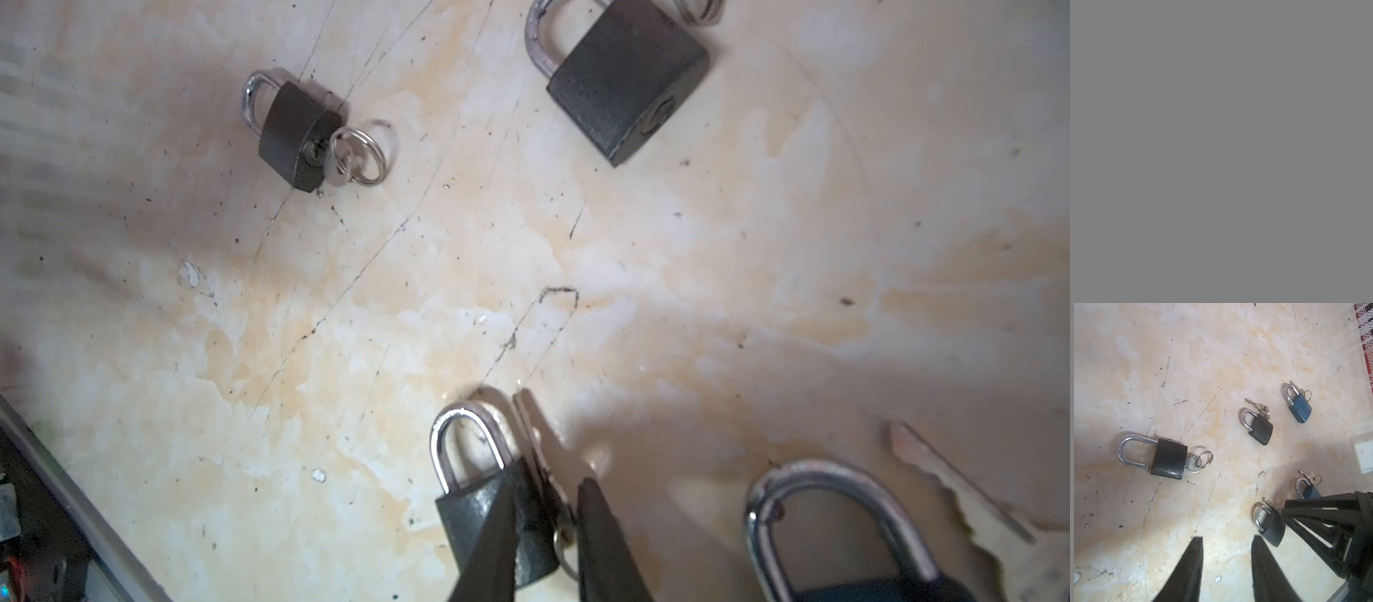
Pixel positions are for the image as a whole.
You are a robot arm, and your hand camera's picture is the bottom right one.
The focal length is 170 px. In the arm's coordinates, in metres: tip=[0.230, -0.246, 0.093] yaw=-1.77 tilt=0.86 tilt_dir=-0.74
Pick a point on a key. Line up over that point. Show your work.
Key: pixel (1192, 464)
Going straight down, the gripper lands at: (1180, 526)
Error right in the picture ~ 0.006 m
Error up in the picture ~ 0.055 m
Picture right, in the arm's axes = (cos(yaw), sin(yaw)) = (cos(-1.77), sin(-1.77)) = (-0.198, -0.980)
Picture up, in the arm's axes = (-sin(yaw), cos(yaw)) = (0.980, -0.198)
Move = error right * picture right + error up * picture up = 0.006 * (-0.198, -0.980) + 0.055 * (0.980, -0.198) = (0.053, -0.017) m
Goal = tip + move = (0.230, -0.246) + (0.053, -0.017) = (0.283, -0.263) m
Distance to move = sqrt(0.053**2 + (-0.017)**2) = 0.056 m
Already lined up (within 0.02 m)? 0.056 >= 0.02, so no
